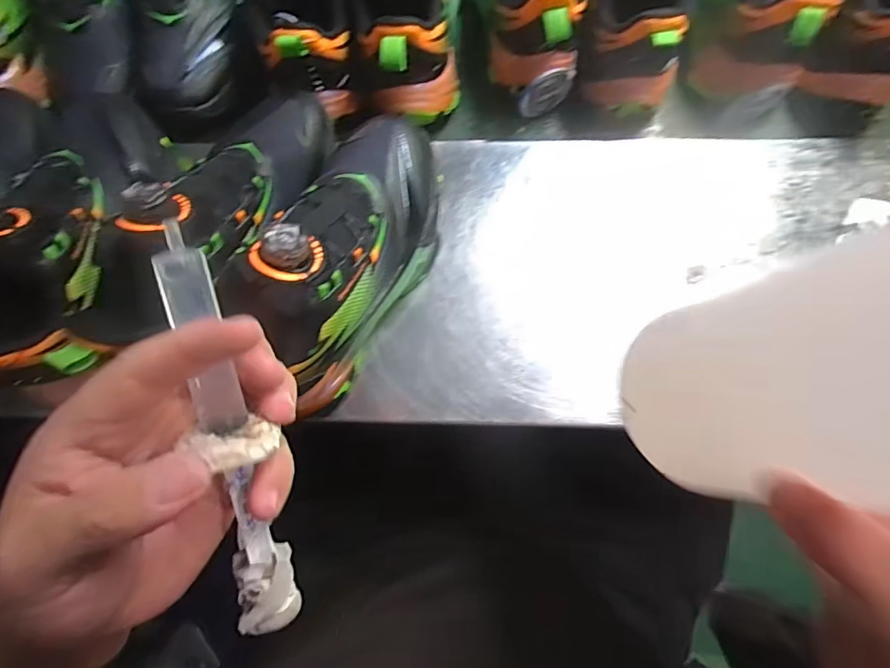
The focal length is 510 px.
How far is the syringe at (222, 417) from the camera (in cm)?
19.6
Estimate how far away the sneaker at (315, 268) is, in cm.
35.4
